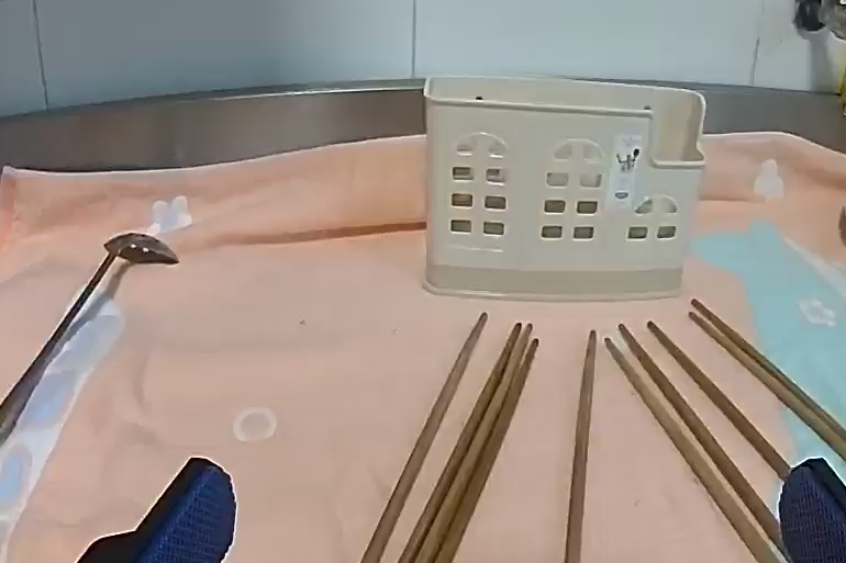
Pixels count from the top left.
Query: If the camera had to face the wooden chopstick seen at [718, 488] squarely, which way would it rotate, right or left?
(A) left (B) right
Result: B
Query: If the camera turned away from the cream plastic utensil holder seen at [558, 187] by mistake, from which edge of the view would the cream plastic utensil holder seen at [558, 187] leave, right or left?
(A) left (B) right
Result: B
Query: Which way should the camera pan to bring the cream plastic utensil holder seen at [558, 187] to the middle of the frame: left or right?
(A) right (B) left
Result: A
